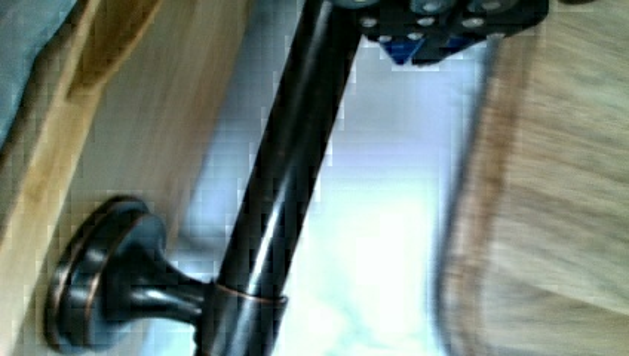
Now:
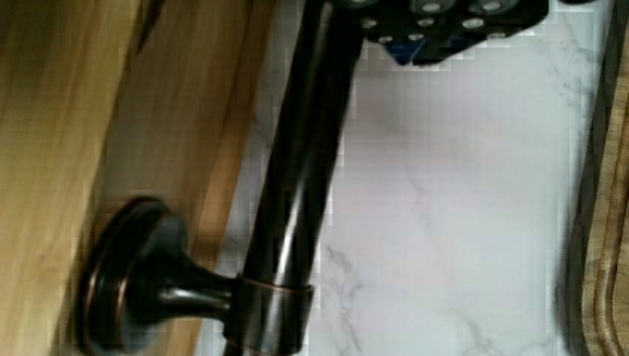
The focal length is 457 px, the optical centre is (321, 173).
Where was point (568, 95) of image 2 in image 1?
[451, 94]
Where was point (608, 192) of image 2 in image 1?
[478, 189]
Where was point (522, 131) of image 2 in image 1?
[404, 126]
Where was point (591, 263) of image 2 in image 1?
[457, 257]
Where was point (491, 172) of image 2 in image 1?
[372, 164]
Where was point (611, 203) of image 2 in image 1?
[480, 201]
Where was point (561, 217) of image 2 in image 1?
[435, 212]
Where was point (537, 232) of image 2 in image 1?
[411, 225]
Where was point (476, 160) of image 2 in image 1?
[358, 152]
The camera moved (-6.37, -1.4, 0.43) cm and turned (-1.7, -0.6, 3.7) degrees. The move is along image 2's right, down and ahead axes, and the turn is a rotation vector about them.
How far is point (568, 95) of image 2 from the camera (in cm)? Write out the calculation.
In image 1: (451, 94)
Lens distortion: small
With the camera's turn undone = (451, 94) rotated by (1.7, 0.6, -3.7) degrees = (451, 71)
Shift in x = 451 - 568 = -117 px
Pixels from centre = 451 - 321 = 130 px
Depth = (focal length * move right - pixels from centre * move ahead) / shift = (457 * (-6.37) - 130 * 0.43) / (-117) = (-2911.09 - 55.9) / (-117) = -2966.99 / (-117) = 25.4 cm
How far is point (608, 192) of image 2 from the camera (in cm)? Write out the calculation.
In image 1: (478, 189)
Lens distortion: small
With the camera's turn undone = (478, 189) rotated by (1.7, 0.6, -3.7) degrees = (484, 165)
Shift in x = 484 - 608 = -124 px
Pixels from centre = 484 - 321 = 163 px
Depth = (focal length * move right - pixels from centre * move ahead) / shift = (457 * (-6.37) - 163 * 0.43) / (-124) = (-2911.09 - 70.09) / (-124) = -2981.18 / (-124) = 24.0 cm
